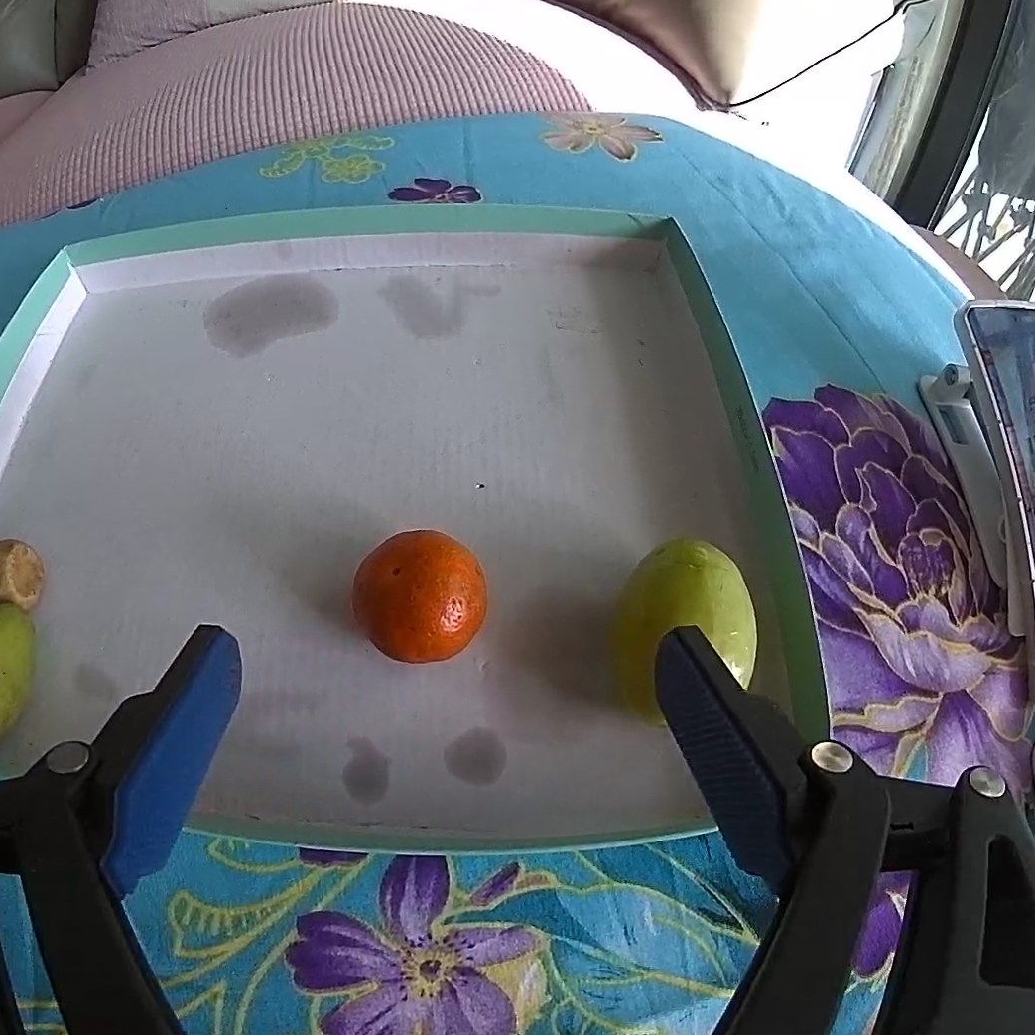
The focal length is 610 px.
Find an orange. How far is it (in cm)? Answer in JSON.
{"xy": [422, 583], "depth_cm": 14.9}
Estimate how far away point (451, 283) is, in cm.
25.4
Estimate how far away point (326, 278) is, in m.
0.259
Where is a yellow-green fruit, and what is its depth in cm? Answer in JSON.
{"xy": [686, 583], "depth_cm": 14.1}
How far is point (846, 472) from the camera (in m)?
0.193
